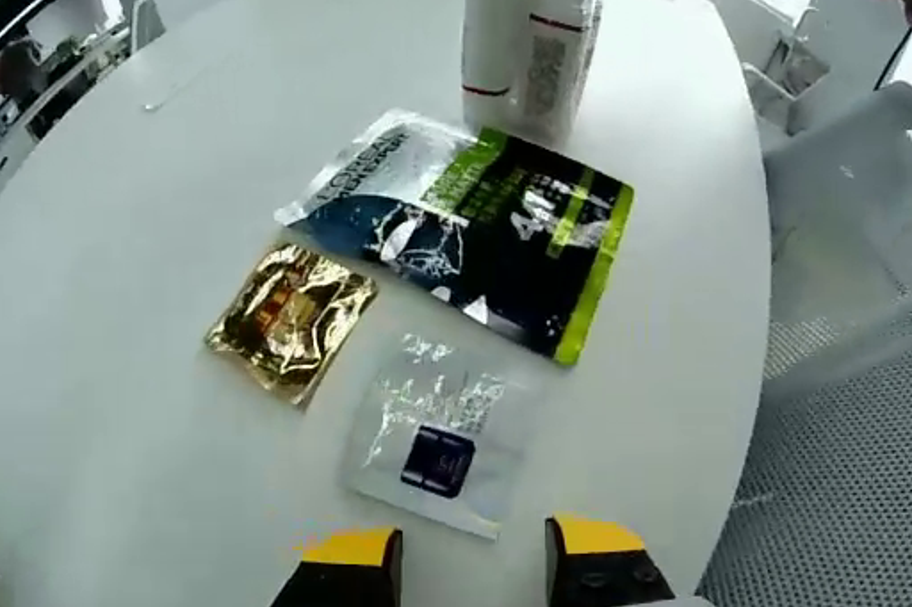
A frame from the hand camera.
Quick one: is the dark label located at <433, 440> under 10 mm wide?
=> No.
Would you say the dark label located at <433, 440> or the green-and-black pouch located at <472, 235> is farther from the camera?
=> The green-and-black pouch.
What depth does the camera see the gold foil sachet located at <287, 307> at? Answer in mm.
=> 155 mm.
